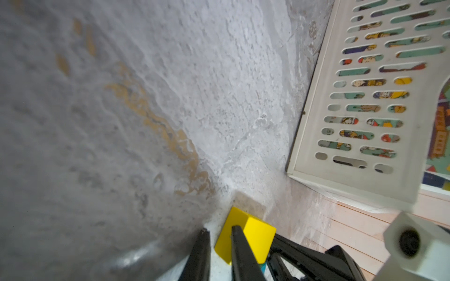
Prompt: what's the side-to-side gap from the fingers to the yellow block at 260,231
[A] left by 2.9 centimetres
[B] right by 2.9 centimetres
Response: B

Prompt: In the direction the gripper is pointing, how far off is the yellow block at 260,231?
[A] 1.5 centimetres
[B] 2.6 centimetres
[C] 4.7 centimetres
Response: A

